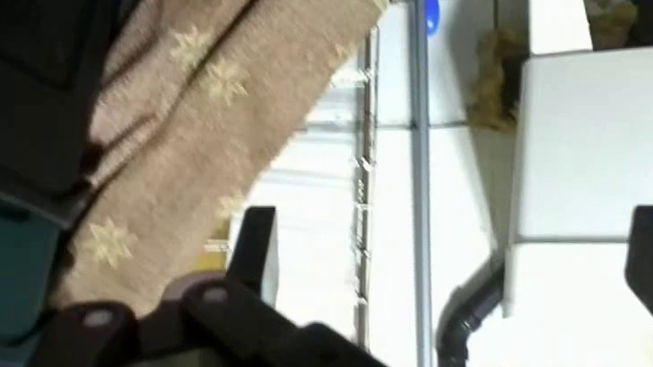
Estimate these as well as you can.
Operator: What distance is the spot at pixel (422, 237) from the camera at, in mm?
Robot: approx. 1139 mm
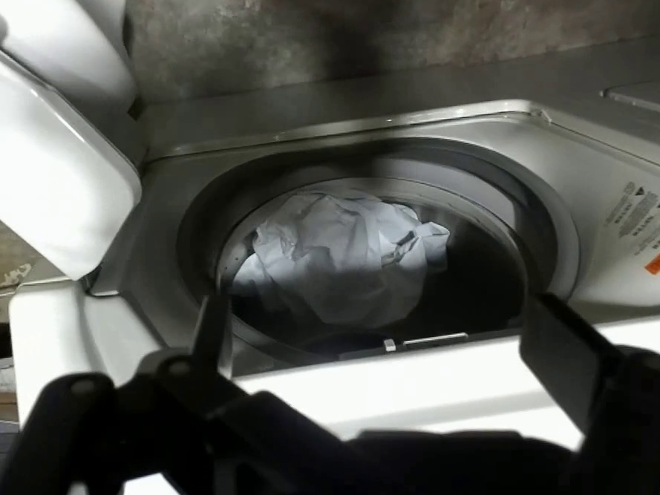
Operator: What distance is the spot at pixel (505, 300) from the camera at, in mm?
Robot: approx. 780 mm
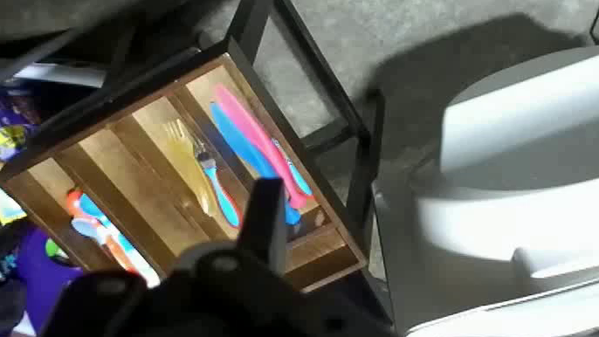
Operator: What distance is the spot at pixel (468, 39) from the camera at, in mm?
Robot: approx. 1376 mm
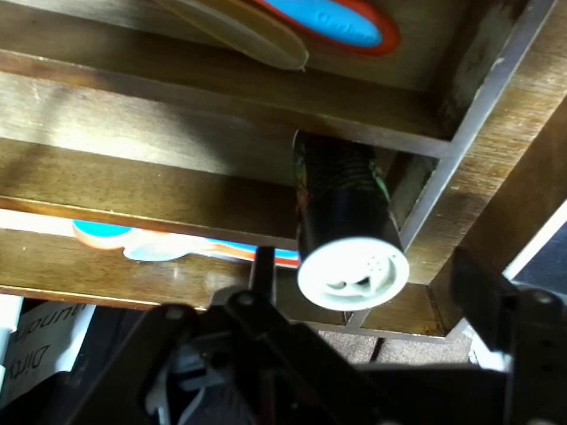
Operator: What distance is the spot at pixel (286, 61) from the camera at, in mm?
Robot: approx. 184 mm
